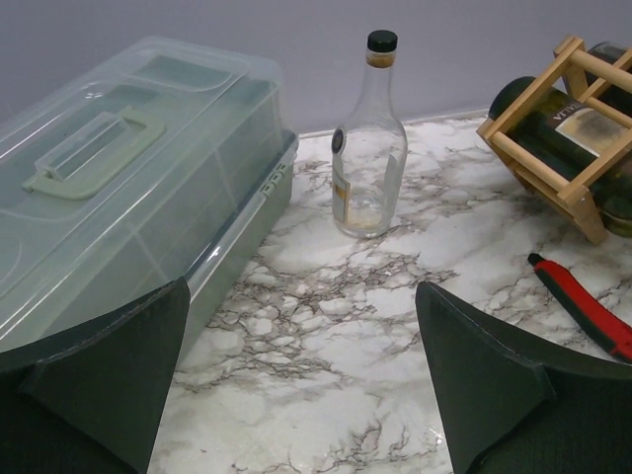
Q1. Is a small leftward camera yaw a good way to centre the translucent plastic box at [145, 177]?
a: no b: yes
A1. b

Q2. From the camera's view, if the gripper moved a little leftward, would the space between it and the black cap at [382, 39] get smaller or larger?
a: larger b: smaller
A2. a

Q3. If you faced the camera, which of your ears, left or right, would be farther from the translucent plastic box at [145, 177]?
a: left b: right
A3. a

